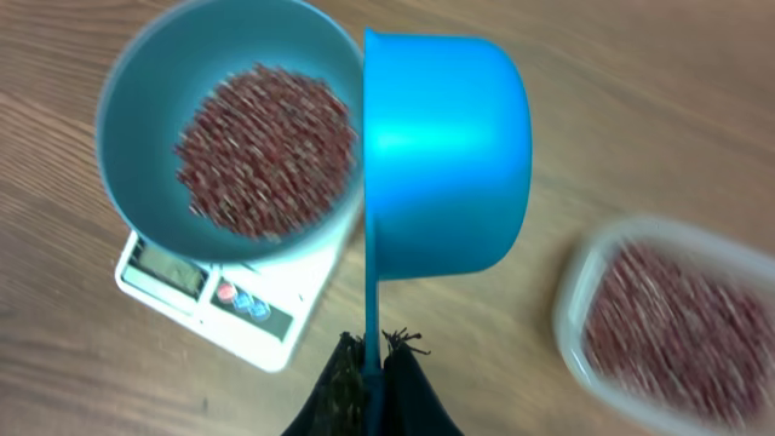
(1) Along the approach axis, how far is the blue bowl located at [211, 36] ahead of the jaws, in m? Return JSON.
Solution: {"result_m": 0.213}
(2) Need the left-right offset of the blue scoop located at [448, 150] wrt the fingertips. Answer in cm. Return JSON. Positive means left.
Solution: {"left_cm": -1.6}
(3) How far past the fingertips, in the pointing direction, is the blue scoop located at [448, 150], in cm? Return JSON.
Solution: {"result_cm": 2.2}
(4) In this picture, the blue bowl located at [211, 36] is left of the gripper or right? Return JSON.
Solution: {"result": "left"}
